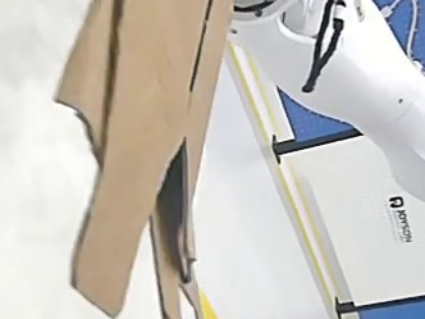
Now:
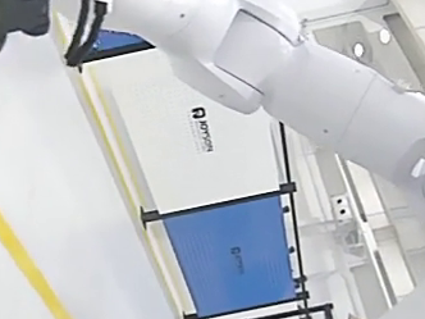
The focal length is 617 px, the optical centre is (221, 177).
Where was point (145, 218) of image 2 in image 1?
[340, 309]
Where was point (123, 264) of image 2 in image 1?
out of view
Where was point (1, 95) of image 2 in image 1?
[208, 185]
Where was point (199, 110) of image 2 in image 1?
[396, 199]
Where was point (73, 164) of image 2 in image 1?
[271, 252]
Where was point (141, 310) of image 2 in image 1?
out of view
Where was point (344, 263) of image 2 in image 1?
out of view
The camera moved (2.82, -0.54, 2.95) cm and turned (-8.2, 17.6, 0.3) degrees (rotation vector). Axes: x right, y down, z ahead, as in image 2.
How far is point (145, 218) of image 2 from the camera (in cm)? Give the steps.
Same point in image 1: (340, 309)
Lens distortion: small
Without the rotation = (340, 309) rotated by (8.2, -17.6, -0.3) degrees = (148, 217)
Disparity in x = 148 - 145 = 3 px, too small to triangulate
Estimated depth: about 411.4 cm
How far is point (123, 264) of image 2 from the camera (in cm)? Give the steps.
Same point in image 1: out of view, so can't triangulate
Estimated depth: about 367.5 cm
